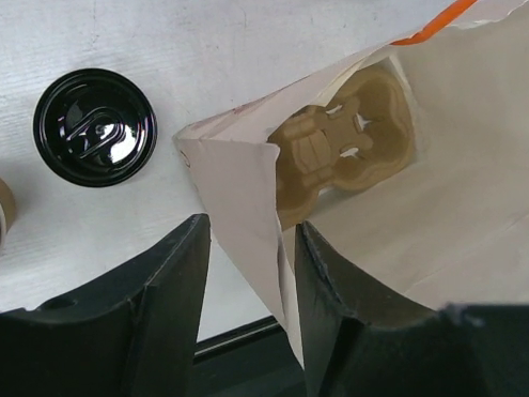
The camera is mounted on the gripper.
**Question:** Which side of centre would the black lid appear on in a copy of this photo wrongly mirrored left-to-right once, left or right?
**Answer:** right

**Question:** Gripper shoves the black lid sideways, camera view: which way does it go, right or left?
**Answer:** left

